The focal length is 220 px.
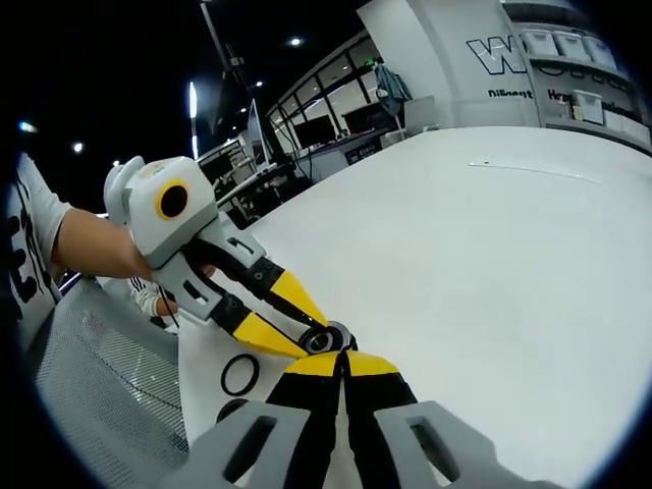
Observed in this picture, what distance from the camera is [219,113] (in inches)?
24.02

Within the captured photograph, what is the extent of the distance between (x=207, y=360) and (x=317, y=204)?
0.387 m

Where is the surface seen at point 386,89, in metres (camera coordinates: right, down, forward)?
(0.540, -1.689, 1.745)

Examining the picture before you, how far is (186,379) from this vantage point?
6.48 inches

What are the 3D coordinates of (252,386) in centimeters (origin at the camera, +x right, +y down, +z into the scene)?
(-6.7, 11.0, 14.0)

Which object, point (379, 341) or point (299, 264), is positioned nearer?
point (379, 341)

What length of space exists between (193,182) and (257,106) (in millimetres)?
615

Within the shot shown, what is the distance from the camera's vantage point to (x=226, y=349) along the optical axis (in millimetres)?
188

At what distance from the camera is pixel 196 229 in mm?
147

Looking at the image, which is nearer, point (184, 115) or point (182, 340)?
point (182, 340)

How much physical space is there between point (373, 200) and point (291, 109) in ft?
16.079

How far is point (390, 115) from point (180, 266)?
246.9 centimetres

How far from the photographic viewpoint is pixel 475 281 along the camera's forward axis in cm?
14.3

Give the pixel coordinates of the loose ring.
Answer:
[239, 374]

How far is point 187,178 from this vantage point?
0.397ft

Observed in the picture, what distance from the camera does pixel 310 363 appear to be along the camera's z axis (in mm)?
89

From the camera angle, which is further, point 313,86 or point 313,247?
point 313,86

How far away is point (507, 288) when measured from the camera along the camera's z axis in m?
0.121
